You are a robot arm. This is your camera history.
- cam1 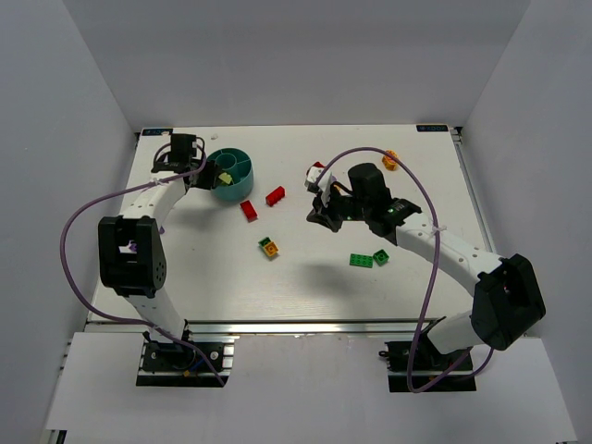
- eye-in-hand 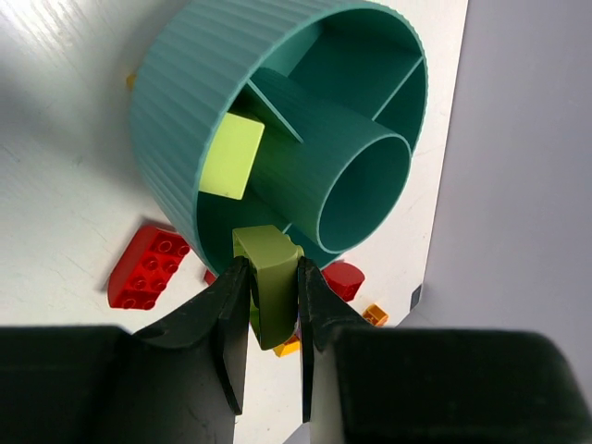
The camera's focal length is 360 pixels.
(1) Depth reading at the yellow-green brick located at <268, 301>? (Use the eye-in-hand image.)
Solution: 13.4 cm
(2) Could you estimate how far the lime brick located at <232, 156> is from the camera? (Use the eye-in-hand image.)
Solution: 13.7 cm
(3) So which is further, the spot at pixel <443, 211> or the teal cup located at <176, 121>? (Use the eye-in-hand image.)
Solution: the spot at pixel <443, 211>
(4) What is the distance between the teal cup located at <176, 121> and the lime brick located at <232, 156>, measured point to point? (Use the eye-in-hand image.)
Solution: 2.5 cm
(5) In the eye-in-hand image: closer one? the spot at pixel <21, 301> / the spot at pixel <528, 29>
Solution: the spot at pixel <21, 301>
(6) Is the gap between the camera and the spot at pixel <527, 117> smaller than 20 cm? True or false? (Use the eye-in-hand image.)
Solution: false
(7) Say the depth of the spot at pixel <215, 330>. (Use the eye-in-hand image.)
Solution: 8.0 cm
